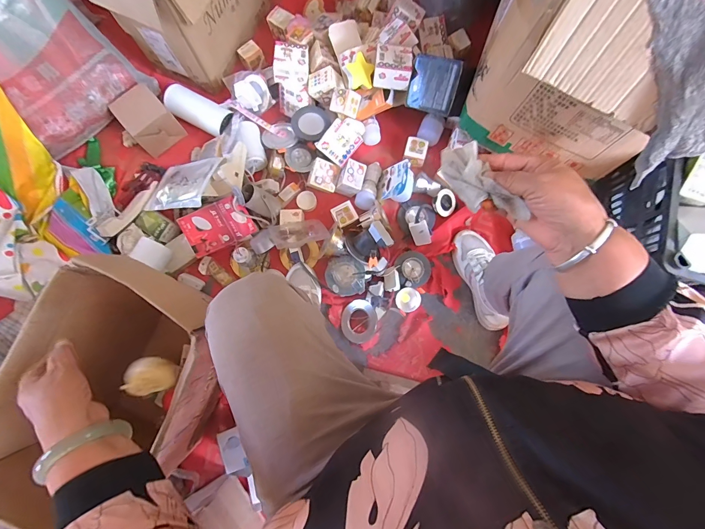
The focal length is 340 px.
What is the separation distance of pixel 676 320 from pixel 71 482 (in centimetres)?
55.1

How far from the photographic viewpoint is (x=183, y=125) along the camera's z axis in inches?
35.79

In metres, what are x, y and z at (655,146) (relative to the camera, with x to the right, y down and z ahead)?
(0.460, -0.179, 0.509)

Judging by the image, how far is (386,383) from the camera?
76.5 cm

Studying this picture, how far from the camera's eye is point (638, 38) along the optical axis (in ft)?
1.522

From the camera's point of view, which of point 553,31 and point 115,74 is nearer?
point 553,31

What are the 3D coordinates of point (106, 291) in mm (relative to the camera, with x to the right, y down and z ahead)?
(-423, 47, 577)

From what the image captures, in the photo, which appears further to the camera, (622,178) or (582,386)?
(622,178)

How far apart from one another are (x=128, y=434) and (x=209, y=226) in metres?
0.524

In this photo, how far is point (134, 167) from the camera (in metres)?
0.916

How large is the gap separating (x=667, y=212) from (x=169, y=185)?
1016mm

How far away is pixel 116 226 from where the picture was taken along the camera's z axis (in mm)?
800

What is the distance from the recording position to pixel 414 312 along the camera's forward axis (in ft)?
2.667

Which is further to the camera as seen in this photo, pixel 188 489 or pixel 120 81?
pixel 120 81

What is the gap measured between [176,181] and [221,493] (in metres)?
0.692

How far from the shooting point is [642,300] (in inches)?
11.34

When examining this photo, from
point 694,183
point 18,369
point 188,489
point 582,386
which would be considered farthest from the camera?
point 188,489

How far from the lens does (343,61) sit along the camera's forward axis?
0.811 m

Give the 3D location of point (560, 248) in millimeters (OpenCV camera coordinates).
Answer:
(199, -16, 322)

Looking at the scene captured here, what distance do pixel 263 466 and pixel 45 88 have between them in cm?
96.6

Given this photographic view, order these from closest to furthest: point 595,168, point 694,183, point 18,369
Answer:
1. point 18,369
2. point 694,183
3. point 595,168

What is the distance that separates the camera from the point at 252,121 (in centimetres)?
87.3

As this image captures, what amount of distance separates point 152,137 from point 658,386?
41.77 inches
